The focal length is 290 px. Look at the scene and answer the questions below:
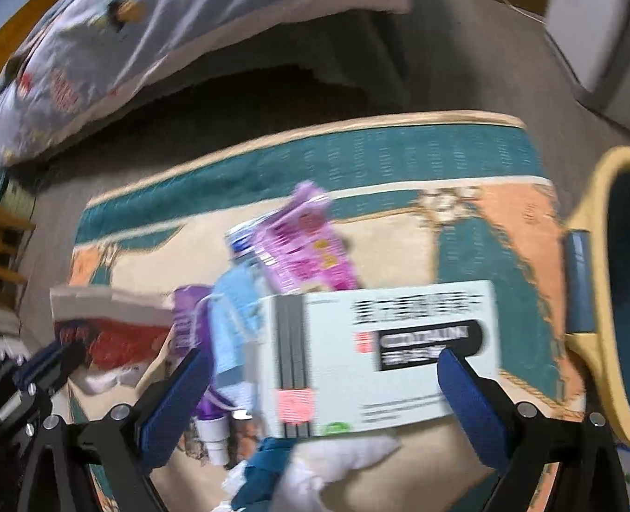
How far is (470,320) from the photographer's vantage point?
133mm

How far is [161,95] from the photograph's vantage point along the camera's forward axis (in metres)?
0.486

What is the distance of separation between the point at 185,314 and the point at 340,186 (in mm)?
140

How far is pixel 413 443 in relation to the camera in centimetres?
13.9

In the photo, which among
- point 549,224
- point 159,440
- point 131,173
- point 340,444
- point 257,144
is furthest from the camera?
point 131,173

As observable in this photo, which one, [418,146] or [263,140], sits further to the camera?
[263,140]

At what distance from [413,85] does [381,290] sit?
562 mm

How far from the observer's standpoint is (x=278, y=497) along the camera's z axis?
4.29 inches

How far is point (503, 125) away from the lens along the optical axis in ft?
0.590

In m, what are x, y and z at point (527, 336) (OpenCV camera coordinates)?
(0.133, 0.049, 0.137)

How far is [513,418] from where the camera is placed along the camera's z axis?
0.187ft

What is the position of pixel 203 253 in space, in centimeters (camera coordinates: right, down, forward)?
(-8.9, -0.3, 21.7)

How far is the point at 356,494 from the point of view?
0.442 feet

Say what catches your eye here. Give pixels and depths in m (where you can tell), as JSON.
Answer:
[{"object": "bin", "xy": [605, 295]}, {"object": "pink wrapper", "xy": [304, 248], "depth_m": 0.171}, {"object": "medicine box", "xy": [373, 356], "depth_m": 0.127}]

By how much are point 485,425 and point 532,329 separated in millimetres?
113

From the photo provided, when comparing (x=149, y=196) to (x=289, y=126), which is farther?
(x=289, y=126)

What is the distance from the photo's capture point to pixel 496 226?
0.162 metres

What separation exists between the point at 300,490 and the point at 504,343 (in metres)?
0.144
